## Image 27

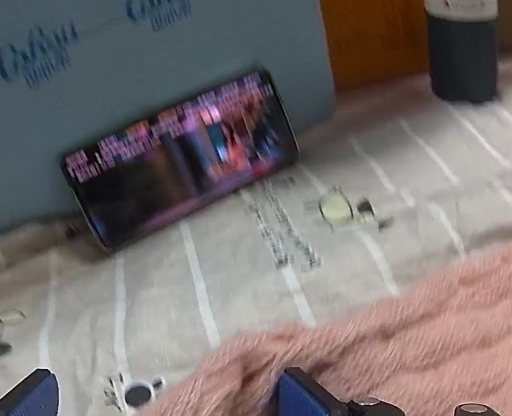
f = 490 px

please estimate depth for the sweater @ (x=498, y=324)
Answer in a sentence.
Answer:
Along the camera's viewing axis, the sweater @ (x=498, y=324) is 18.6 centimetres out.
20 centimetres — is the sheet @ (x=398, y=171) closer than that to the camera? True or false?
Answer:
False
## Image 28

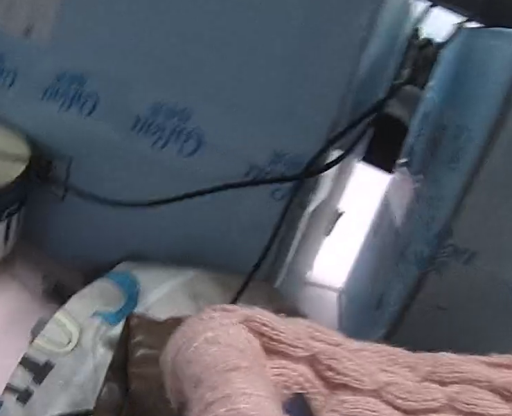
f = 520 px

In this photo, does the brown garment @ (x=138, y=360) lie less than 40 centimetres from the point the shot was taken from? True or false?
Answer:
True
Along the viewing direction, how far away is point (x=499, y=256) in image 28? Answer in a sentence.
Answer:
The depth of point (x=499, y=256) in image 28 is 29.2 centimetres.
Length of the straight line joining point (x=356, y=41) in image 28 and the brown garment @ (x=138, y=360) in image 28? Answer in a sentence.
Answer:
The straight-line distance between point (x=356, y=41) in image 28 and the brown garment @ (x=138, y=360) in image 28 is 20.9 centimetres.
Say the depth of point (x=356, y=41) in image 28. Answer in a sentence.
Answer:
The camera sees point (x=356, y=41) in image 28 at a depth of 28.5 centimetres.
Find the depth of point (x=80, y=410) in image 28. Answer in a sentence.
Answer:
Measured from the camera, point (x=80, y=410) in image 28 is 23.2 centimetres away.
